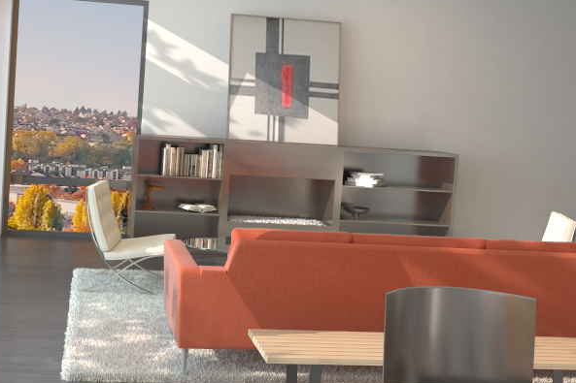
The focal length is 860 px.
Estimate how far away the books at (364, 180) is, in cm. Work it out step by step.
Opposite edges: (347, 179), (384, 183)
Actual span: about 39.8 cm
Span in the image = sqrt((384 - 347)^2 + (183 - 179)^2) = 37 px
Distance = focal length * actual span / span in the image = 860 * 39.8 / 37 = 925.1 cm
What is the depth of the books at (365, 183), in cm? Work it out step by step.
Opposite edges: (345, 182), (385, 183)
Actual span: about 41.9 cm
Span in the image = sqrt((385 - 345)^2 + (183 - 182)^2) = 40 px
Distance = focal length * actual span / span in the image = 860 * 41.9 / 40 = 900.9 cm
